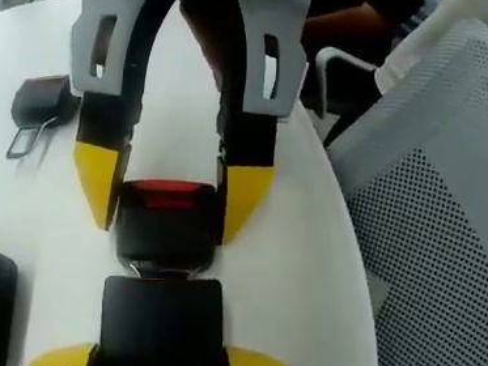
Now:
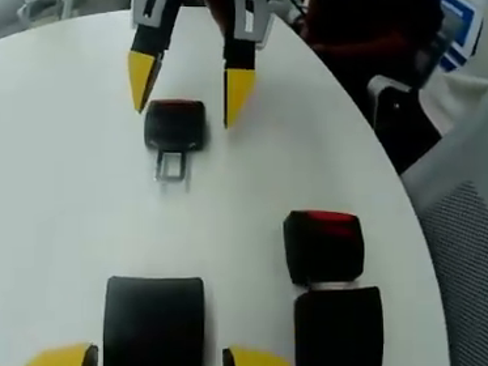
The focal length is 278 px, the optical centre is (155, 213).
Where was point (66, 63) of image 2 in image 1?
out of view
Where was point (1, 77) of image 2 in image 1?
out of view
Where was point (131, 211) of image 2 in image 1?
out of view
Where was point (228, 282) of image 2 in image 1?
[50, 256]
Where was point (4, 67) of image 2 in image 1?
out of view
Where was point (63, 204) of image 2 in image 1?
out of view
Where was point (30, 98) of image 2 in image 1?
out of view
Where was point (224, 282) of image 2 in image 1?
[46, 256]
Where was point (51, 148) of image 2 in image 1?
out of view
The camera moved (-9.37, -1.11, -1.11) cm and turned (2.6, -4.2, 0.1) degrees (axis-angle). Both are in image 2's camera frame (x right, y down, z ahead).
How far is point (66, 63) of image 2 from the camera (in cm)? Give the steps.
In image 1: out of view, so can't triangulate
Depth by eye ~ 33.7 cm
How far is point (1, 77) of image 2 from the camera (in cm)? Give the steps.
In image 1: out of view, so can't triangulate
Depth by eye ~ 34.4 cm
